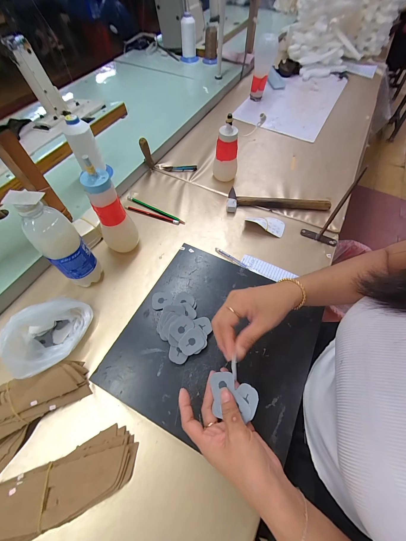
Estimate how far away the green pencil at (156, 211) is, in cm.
56.4
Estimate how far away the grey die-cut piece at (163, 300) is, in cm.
41.7
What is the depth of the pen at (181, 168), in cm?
64.8
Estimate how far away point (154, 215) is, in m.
0.55
